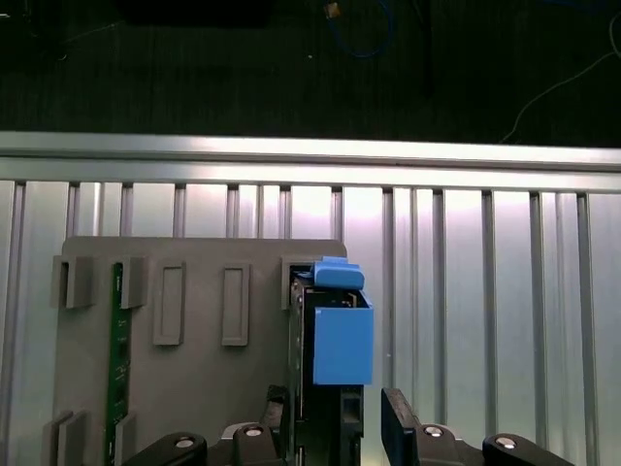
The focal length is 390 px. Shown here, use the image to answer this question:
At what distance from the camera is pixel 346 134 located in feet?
3.723

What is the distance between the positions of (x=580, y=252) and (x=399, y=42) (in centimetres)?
104.8

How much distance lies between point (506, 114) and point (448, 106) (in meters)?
0.183

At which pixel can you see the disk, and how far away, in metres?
(340,340), 0.129 metres

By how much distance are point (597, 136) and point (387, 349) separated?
1269 millimetres

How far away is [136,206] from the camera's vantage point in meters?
0.283

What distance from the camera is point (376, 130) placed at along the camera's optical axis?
3.732 feet

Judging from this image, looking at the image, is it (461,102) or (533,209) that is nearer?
(533,209)

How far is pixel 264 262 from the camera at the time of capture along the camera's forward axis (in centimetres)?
27.8

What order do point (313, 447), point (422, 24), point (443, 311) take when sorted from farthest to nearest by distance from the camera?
point (422, 24) > point (443, 311) > point (313, 447)

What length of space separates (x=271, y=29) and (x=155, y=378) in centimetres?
113.6

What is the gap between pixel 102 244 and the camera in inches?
10.75

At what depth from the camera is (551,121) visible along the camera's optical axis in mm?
1164

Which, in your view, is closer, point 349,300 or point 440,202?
point 349,300

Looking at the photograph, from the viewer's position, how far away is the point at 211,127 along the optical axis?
112.7 centimetres

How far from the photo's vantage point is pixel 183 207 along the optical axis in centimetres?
28.7

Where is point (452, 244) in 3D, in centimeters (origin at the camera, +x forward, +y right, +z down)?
(29.6, 10.9, 0.5)

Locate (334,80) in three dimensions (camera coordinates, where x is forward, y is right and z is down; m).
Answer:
(1.142, 0.069, -0.470)
